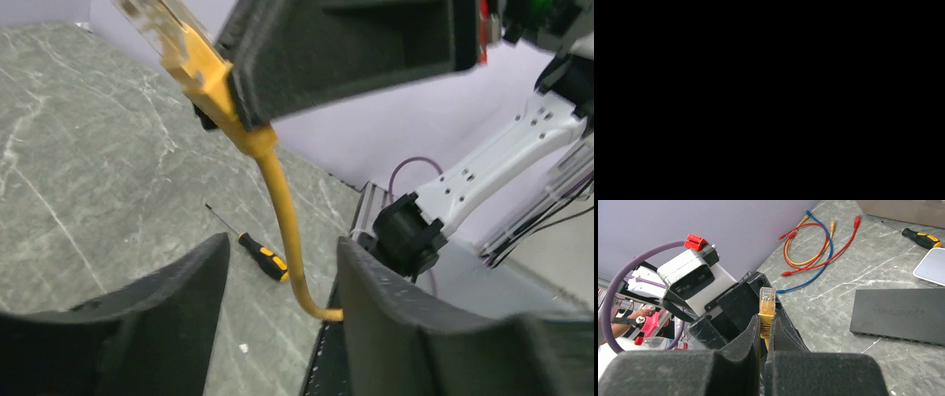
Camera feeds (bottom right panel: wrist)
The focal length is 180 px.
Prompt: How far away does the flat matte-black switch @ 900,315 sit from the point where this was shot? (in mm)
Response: 334 millimeters

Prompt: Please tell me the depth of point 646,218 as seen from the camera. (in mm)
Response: 518 millimeters

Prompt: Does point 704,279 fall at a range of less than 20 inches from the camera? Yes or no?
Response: Yes

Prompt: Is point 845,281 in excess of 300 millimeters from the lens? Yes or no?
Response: Yes

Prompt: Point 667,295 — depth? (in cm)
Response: 21.1 centimeters

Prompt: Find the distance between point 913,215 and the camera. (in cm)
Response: 37.8 centimeters

